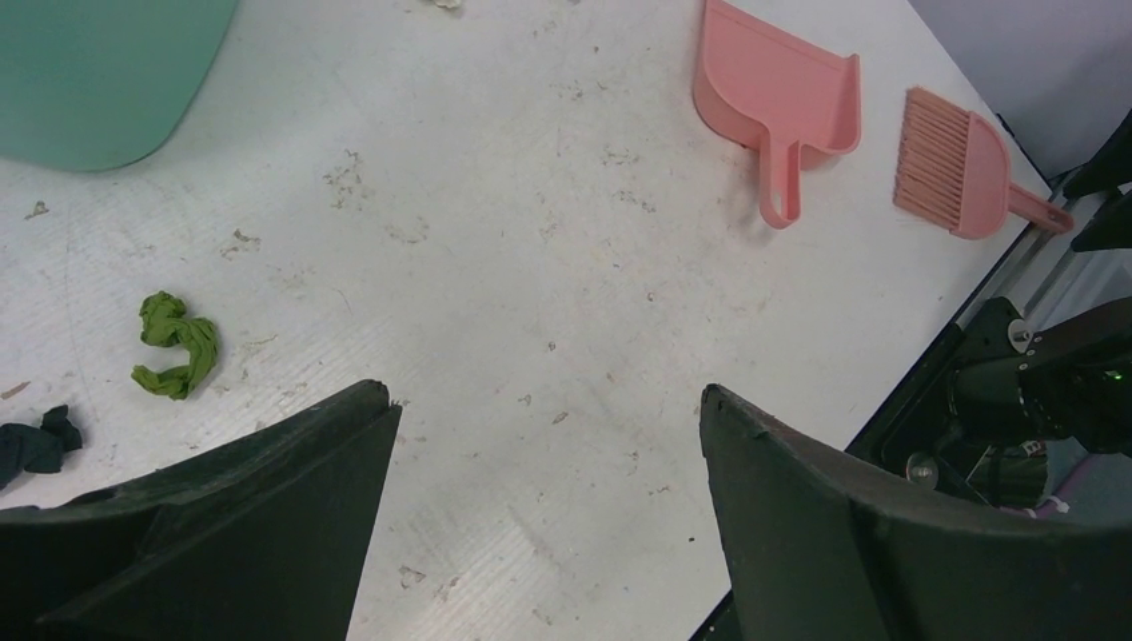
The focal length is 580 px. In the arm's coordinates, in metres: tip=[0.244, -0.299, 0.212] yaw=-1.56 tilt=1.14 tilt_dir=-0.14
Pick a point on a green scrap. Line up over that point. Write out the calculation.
Green scrap: pixel (202, 346)
Spot straight below the gripper: (448, 432)
Error right in the image: about -0.128 m
Error up in the image: about 0.037 m
Image right, in the arm's axes = (cos(yaw), sin(yaw)) = (cos(-1.56), sin(-1.56)) = (0.011, -1.000)
Image up, in the arm's axes = (-sin(yaw), cos(yaw)) = (1.000, 0.011)
Move = error right * image right + error up * image up = -0.128 * (0.011, -1.000) + 0.037 * (1.000, 0.011) = (0.036, 0.128) m
New position = tip + move = (0.244, -0.299) + (0.036, 0.128) = (0.280, -0.171) m
Distance to move = sqrt(0.036^2 + 0.128^2) = 0.133 m
Lined up already (within 0.02 m)? 0.133 >= 0.02, so no
